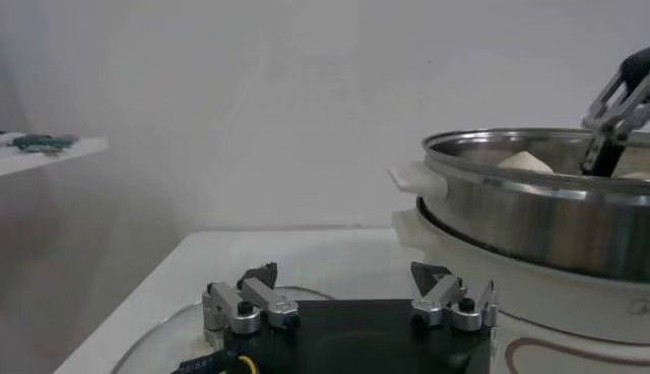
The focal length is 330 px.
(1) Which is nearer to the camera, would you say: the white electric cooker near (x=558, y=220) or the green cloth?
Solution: the white electric cooker
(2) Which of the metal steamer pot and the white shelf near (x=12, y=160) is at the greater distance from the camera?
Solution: the white shelf
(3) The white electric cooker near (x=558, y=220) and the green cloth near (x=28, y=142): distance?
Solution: 627 mm
